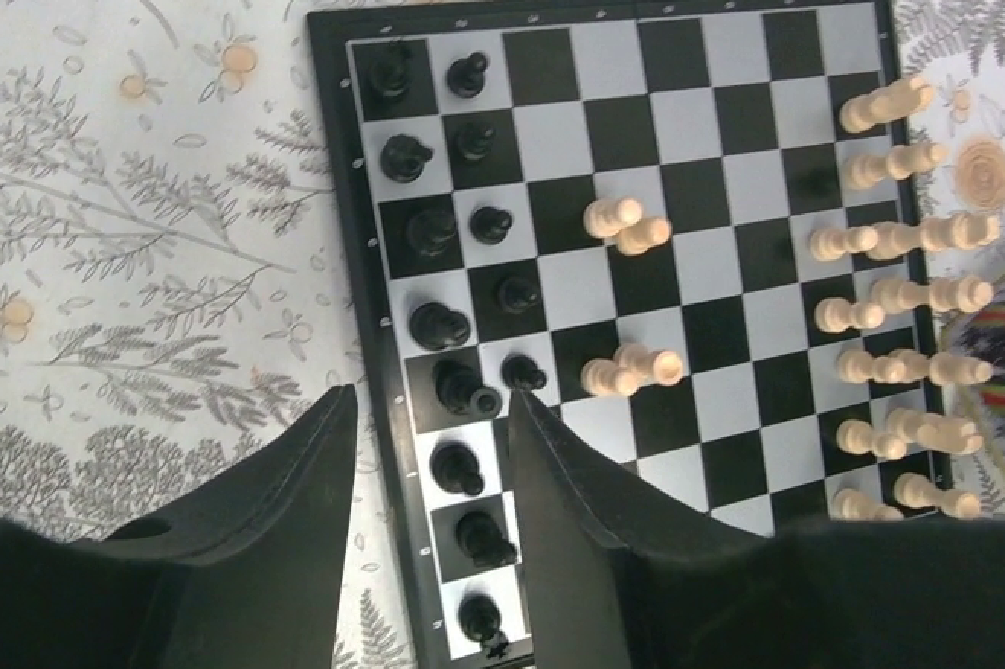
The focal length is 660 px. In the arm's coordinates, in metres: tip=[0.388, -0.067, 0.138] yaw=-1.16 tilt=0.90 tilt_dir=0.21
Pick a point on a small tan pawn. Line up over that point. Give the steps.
Small tan pawn: pixel (915, 492)
Spot straight below the gripper: (369, 370)
Offset right in the image ≈ 0.263 m
Offset up in the image ≈ -0.063 m
Image right, in the arm's axes = (cos(yaw), sin(yaw)) = (cos(-1.16), sin(-1.16)) = (0.399, -0.917)
Image up, in the arm's axes = (-sin(yaw), cos(yaw)) = (0.917, 0.399)
Move = offset right × image right + offset up × image up = 0.263 × (0.399, -0.917) + (-0.063) × (0.917, 0.399) = (0.047, -0.266) m
New position = tip + move = (0.388, -0.067) + (0.047, -0.266) = (0.435, -0.333) m
Distance to move = √(0.047² + (-0.266)²) = 0.270 m
Already lined up (within 0.02 m)? 0.270 ≥ 0.02, so no
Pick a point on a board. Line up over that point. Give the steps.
Board: pixel (659, 99)
Spot straight below the gripper: (369, 370)
Offset right in the image ≈ 0.128 m
Offset up in the image ≈ 0.118 m
Image right, in the arm's axes = (cos(yaw), sin(yaw)) = (cos(-1.16), sin(-1.16)) = (0.399, -0.917)
Image up, in the arm's axes = (-sin(yaw), cos(yaw)) = (0.917, 0.399)
Move = offset right × image right + offset up × image up = 0.128 × (0.399, -0.917) + 0.118 × (0.917, 0.399) = (0.159, -0.070) m
New position = tip + move = (0.388, -0.067) + (0.159, -0.070) = (0.547, -0.137) m
Distance to move = √(0.159² + (-0.070)²) = 0.174 m
Already lined up (within 0.02 m)? 0.174 ≥ 0.02, so no
